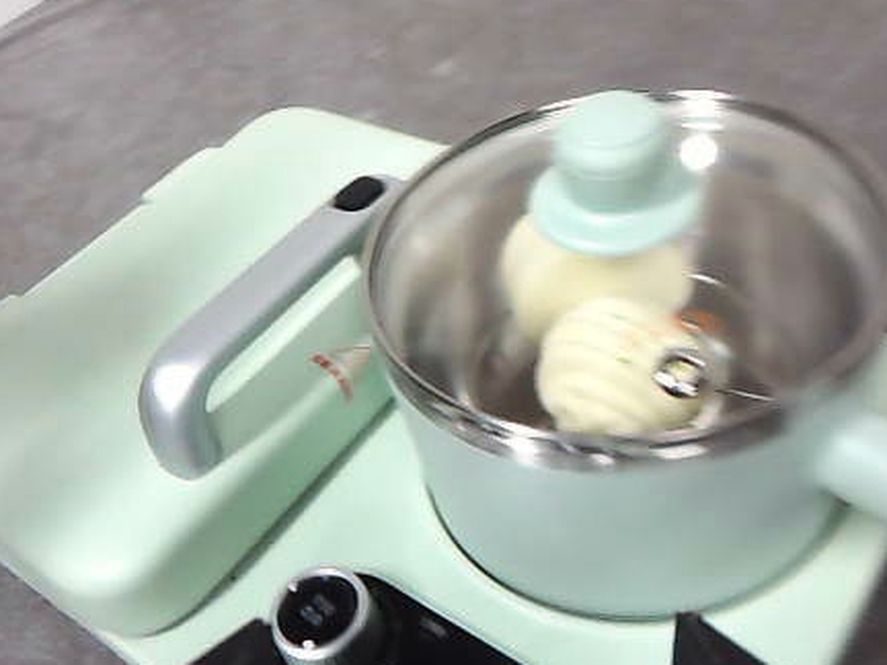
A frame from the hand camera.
Q1. Which horizontal and vertical shift centers the end effector on the lid knob at column 616, row 173? A rough figure will do.
A1. 4 centimeters right / 5 centimeters up

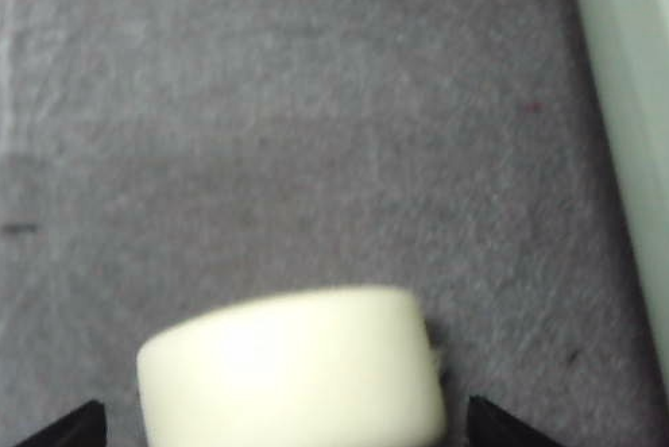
Q2. Which horizontal and vertical shift centers the end effector on the smooth bun? A rough figure will do.
A2. 0 centimeters right / 1 centimeter up

